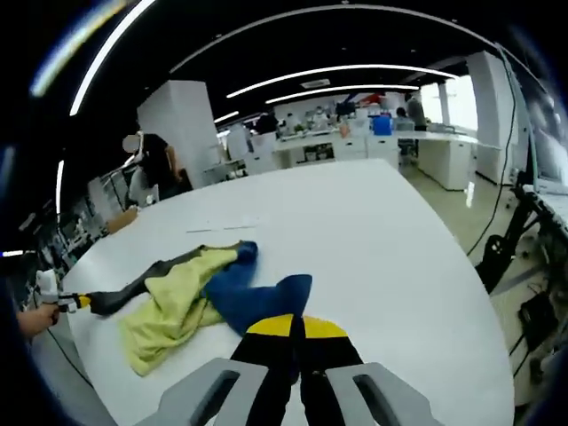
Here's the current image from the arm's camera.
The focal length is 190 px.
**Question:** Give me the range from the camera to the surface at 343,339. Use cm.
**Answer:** 7.9 cm

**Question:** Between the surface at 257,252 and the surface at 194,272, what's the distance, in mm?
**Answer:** 138 mm

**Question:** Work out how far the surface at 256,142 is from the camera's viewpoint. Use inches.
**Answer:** 89.3 in

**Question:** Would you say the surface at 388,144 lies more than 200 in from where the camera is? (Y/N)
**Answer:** N

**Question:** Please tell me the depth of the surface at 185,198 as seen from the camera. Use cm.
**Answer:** 107.7 cm

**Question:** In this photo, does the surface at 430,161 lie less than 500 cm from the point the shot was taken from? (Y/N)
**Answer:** Y

